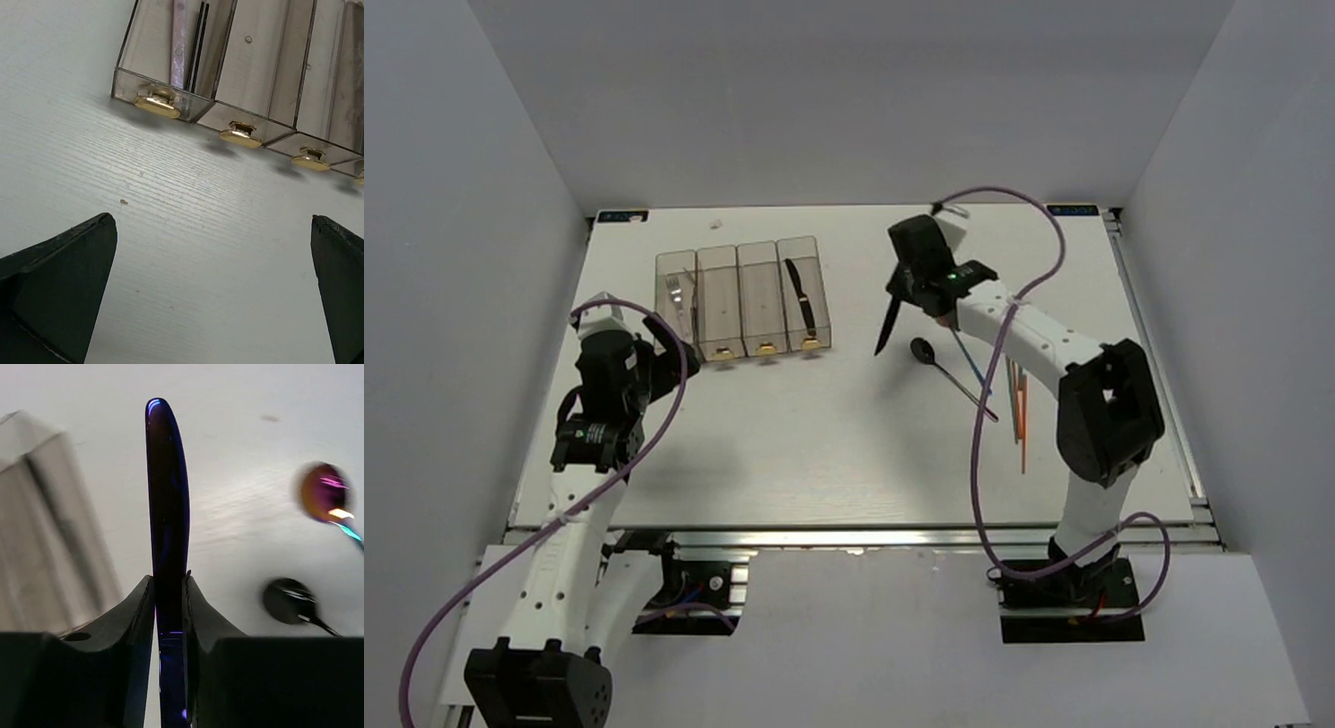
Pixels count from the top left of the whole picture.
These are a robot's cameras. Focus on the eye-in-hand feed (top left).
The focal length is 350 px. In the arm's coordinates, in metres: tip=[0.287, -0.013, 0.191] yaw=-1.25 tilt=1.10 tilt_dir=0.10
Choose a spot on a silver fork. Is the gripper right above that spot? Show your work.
Silver fork: pixel (179, 28)
Where the gripper would land: (138, 234)
Offset right in the picture ≈ 0.025 m
Offset up in the picture ≈ 0.197 m
Picture right, in the arm's axes = (cos(yaw), sin(yaw)) = (cos(-1.25), sin(-1.25)) = (0.315, -0.949)
Picture up, in the arm's axes = (-sin(yaw), cos(yaw)) = (0.949, 0.315)
Move = offset right × picture right + offset up × picture up = 0.025 × (0.315, -0.949) + 0.197 × (0.949, 0.315) = (0.195, 0.038) m
New position = tip + move = (0.287, -0.013) + (0.195, 0.038) = (0.482, 0.025) m
Distance to move = √(0.195² + 0.038²) = 0.199 m
Lined up (within 0.02 m)? 0.199 ≥ 0.02, so no
